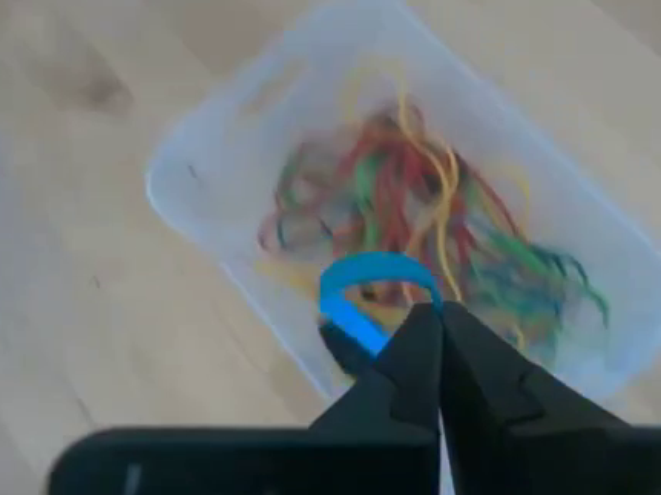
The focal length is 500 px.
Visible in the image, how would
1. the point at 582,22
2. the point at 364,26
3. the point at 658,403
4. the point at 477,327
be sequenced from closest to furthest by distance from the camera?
the point at 477,327 < the point at 658,403 < the point at 582,22 < the point at 364,26

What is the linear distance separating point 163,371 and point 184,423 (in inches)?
1.26

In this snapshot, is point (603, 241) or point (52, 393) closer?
point (603, 241)

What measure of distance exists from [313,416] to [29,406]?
17.4cm

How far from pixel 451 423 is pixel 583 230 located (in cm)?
20.7

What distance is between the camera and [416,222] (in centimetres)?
26.0

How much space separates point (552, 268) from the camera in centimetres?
24.4

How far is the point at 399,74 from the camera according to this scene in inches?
11.51

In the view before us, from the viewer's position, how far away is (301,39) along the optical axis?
0.31 metres

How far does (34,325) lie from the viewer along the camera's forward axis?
319 mm

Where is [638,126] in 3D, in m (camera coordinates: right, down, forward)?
(0.166, -0.066, 0.252)

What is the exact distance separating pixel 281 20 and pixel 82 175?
160mm

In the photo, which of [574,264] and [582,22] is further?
[582,22]

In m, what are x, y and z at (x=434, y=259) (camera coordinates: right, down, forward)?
(0.055, 0.006, 0.255)

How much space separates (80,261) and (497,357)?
0.30 metres

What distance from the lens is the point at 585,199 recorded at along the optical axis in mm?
252

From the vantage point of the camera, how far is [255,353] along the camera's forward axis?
0.28 metres

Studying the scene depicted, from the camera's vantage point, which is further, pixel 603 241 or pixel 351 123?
pixel 351 123

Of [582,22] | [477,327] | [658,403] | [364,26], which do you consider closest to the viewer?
[477,327]

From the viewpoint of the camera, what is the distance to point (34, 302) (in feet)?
1.06

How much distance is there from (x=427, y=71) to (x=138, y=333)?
228 millimetres

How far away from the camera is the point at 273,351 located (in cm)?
27.8

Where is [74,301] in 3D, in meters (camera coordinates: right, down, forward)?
(-0.154, 0.033, 0.315)
